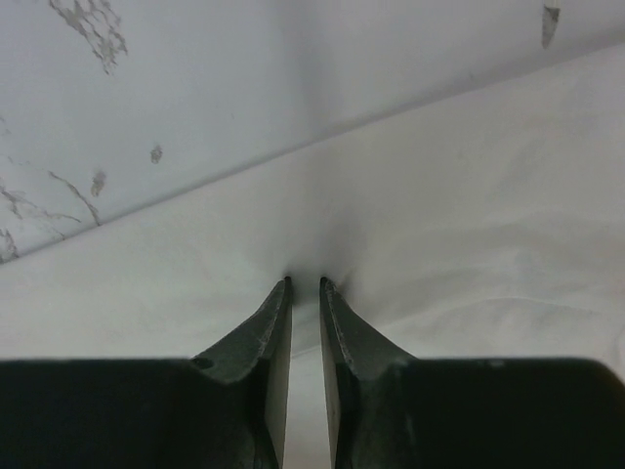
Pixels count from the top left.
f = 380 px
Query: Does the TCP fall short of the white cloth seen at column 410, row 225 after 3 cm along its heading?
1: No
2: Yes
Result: 1
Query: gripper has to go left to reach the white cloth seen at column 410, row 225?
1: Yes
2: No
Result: 2
